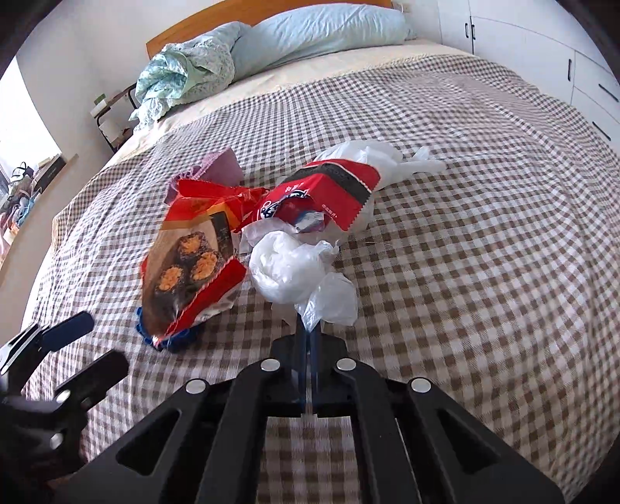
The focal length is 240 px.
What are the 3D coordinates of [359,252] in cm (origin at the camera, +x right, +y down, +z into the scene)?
(3.5, -0.3, 16.2)

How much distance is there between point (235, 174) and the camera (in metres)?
0.22

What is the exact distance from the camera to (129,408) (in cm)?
11.1

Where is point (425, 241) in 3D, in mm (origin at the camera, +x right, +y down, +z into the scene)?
(83, -11, 156)

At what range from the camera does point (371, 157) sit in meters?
0.17

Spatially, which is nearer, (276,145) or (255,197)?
(255,197)

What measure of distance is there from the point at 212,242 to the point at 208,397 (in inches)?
3.88

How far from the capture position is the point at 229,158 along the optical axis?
0.21m

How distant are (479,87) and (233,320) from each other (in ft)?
1.97

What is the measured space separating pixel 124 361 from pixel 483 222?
0.26 meters

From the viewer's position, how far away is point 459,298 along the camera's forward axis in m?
0.12

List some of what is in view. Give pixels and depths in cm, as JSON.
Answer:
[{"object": "crumpled white plastic bag", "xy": [298, 271], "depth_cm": 10.6}]

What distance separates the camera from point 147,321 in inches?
4.44

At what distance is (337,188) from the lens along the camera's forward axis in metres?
0.14

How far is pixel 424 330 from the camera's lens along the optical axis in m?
0.12

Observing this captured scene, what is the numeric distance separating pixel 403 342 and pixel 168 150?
0.53 m

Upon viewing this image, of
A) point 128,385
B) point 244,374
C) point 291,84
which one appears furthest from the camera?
point 291,84

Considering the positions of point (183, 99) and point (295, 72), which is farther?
point (183, 99)
